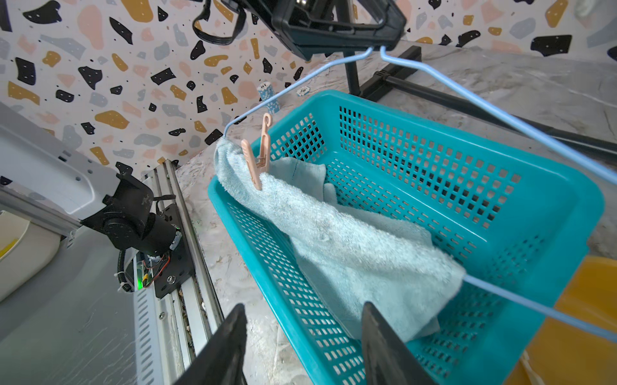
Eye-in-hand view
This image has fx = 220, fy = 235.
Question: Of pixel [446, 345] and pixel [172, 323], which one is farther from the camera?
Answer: Pixel [172, 323]

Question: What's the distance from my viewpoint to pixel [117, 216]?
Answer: 0.314 m

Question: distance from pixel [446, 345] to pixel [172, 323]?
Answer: 0.365 m

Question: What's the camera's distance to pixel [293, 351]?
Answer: 0.262 m

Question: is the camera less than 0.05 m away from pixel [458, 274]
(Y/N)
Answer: N

